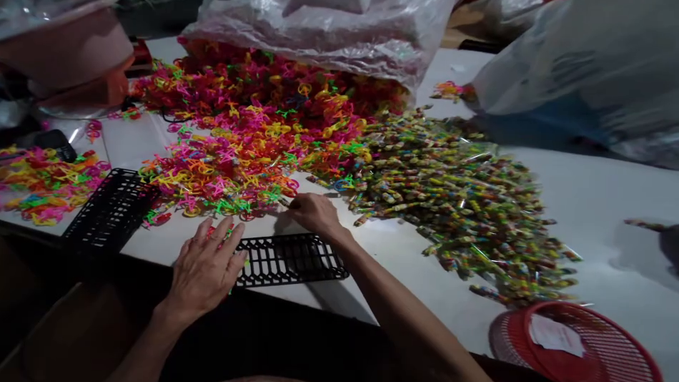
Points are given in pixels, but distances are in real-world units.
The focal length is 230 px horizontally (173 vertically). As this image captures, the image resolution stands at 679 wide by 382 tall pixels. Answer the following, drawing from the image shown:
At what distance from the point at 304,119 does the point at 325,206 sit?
346 millimetres

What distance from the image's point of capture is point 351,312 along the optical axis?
0.352m

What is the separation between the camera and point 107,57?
1.381ft

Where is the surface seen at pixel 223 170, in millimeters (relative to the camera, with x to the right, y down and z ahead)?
(-228, -58, 417)

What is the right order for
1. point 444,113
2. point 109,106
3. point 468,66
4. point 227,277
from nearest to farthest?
point 227,277
point 109,106
point 444,113
point 468,66

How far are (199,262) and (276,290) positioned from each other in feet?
0.526

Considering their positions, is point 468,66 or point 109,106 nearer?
point 109,106

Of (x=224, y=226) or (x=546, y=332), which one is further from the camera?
(x=546, y=332)

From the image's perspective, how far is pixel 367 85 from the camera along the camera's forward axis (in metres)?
0.591

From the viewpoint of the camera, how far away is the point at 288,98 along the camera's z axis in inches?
21.10

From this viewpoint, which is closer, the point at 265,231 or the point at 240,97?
the point at 265,231

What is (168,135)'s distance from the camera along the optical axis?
48.0 centimetres

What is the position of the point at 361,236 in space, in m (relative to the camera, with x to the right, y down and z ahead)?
(0.037, 0.115, 0.454)

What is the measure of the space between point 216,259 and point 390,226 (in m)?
0.340

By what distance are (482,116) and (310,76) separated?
0.482 meters

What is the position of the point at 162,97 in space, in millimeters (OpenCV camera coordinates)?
(-449, -331, 506)

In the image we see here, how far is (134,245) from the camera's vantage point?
0.966ft

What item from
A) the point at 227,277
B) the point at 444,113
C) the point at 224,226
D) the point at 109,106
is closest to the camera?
the point at 227,277

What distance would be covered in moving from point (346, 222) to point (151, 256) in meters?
0.362

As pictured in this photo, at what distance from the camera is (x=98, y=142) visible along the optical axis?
0.403 meters

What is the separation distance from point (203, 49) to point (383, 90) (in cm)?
43.9

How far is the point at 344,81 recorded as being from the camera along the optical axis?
0.573 metres

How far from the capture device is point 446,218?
1.590 feet
